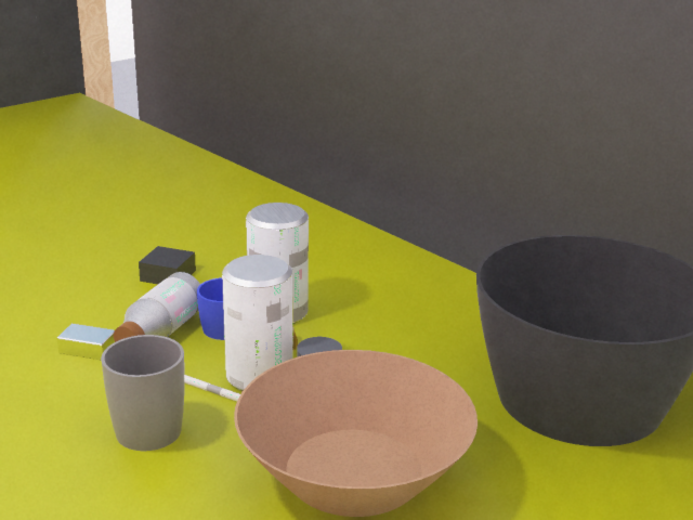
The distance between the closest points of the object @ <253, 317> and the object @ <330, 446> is 1.6 inches.
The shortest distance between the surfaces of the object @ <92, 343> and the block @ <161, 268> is 5.6 inches.
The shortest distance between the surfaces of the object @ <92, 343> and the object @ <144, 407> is 4.2 inches.
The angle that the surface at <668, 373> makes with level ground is 77°.
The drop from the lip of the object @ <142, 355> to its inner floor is 3.0 inches.
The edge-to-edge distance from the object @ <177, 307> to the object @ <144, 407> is 3.4 inches.
